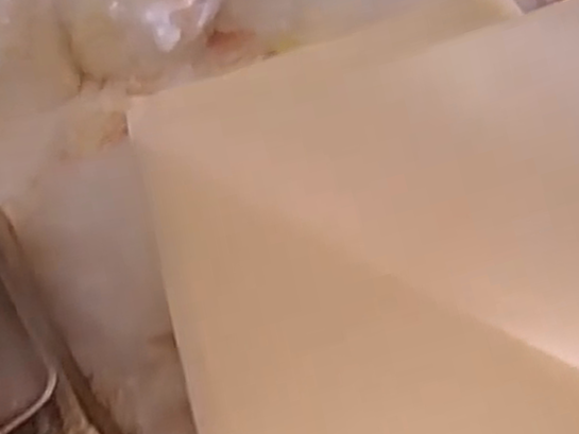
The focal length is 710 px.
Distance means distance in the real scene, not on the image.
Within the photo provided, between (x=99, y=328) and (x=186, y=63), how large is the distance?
0.283 meters

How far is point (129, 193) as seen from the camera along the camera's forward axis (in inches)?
25.56

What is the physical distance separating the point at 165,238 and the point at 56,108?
1.021ft

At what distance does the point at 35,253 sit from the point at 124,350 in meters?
0.116

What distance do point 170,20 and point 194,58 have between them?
6.3cm

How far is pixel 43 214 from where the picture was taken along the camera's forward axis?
66.3cm

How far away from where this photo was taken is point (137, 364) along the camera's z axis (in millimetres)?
573

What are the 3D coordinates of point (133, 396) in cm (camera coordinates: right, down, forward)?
(-10.9, 12.7, 55.8)

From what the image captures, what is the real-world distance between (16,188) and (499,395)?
1.640ft

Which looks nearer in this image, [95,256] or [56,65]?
[95,256]

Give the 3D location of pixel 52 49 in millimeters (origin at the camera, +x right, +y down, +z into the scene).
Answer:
(-227, -167, 726)

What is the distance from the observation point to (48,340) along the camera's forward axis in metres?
0.509

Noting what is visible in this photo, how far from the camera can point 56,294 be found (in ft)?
1.939

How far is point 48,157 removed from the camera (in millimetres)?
723

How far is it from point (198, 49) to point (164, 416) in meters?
0.369

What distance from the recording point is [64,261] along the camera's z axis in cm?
61.1

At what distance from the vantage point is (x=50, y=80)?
73.6 cm

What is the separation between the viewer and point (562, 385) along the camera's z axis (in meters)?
0.396

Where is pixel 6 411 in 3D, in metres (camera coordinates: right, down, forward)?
(-0.159, 0.109, 0.457)
